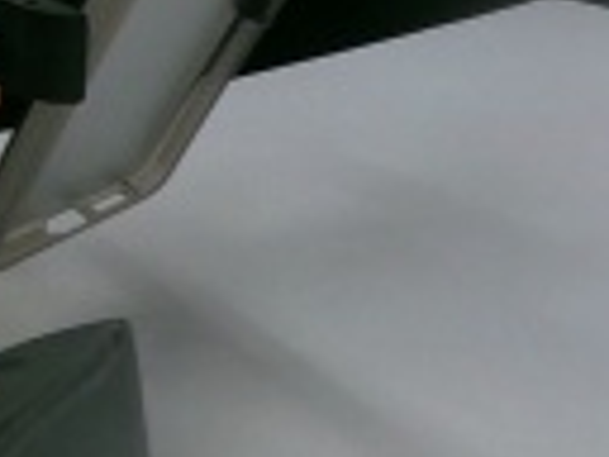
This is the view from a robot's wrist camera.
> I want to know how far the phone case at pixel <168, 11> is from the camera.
29.2 cm
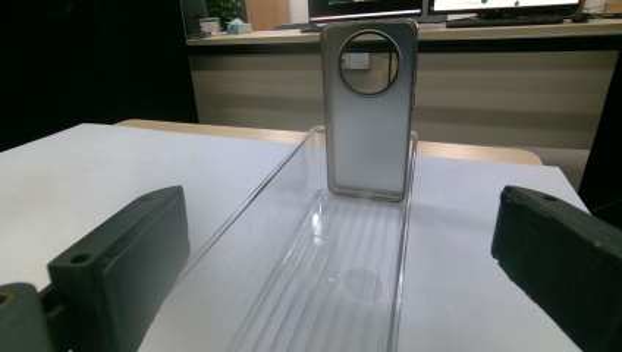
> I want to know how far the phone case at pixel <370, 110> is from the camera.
28.8 cm
